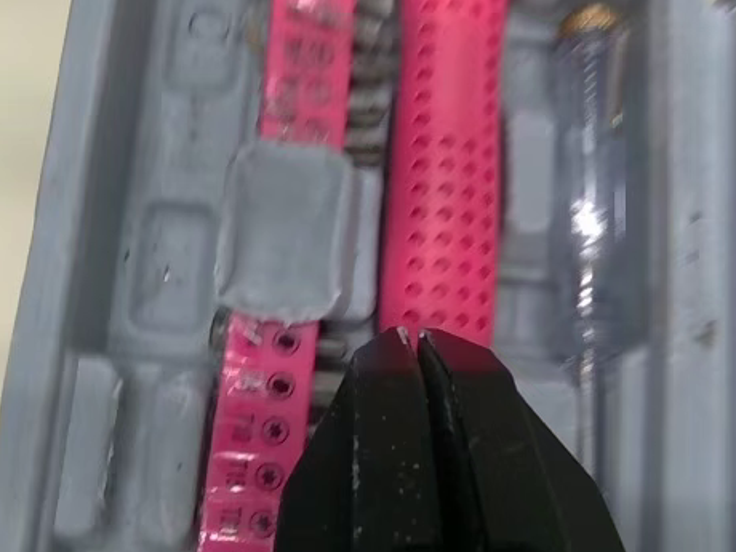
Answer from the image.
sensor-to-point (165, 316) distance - 12 centimeters
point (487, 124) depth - 12 centimeters
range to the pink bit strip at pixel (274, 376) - 11 centimeters
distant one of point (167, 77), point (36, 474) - Point (167, 77)
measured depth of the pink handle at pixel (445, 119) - 12 centimeters
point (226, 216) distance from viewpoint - 11 centimeters
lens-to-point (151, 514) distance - 11 centimeters
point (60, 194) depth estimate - 11 centimeters
